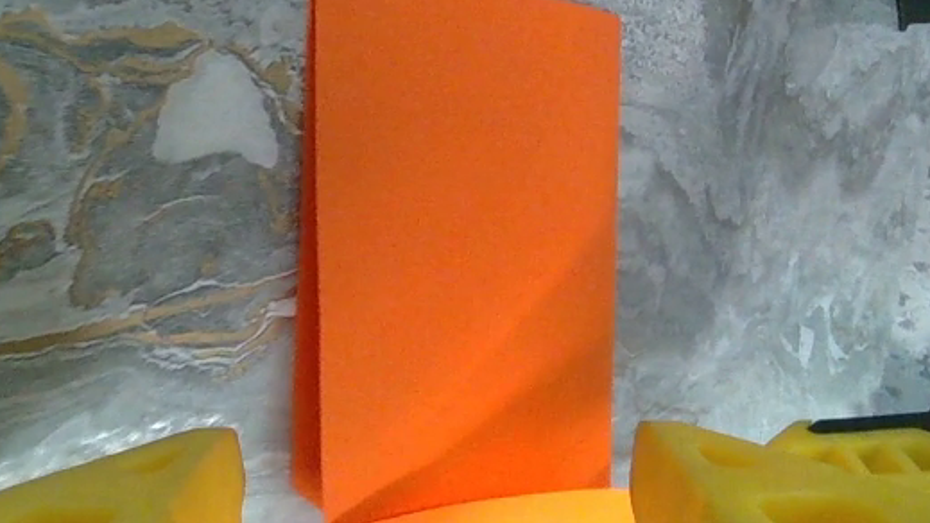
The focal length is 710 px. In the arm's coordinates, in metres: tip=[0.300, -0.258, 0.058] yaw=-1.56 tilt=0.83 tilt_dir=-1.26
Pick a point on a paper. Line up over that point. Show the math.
Paper: pixel (459, 271)
Spot straight below the gripper: (253, 361)
Gap right in the image ≈ 0.048 m
Gap up in the image ≈ 0.005 m
Image right, in the arm's axes = (cos(yaw), sin(yaw)) = (cos(-1.56), sin(-1.56)) = (0.011, -1.000)
Image up, in the arm's axes = (-sin(yaw), cos(yaw)) = (1.000, 0.011)
Move = gap right * image right + gap up * image up = 0.048 * (0.011, -1.000) + 0.005 * (1.000, 0.011) = (0.006, -0.048) m
Goal = tip + move = (0.300, -0.258) + (0.006, -0.048) = (0.306, -0.306) m
Distance to move = sqrt(0.006^2 + (-0.048)^2) = 0.048 m
Lined up already (within 0.02 m)? 0.048 >= 0.02, so no
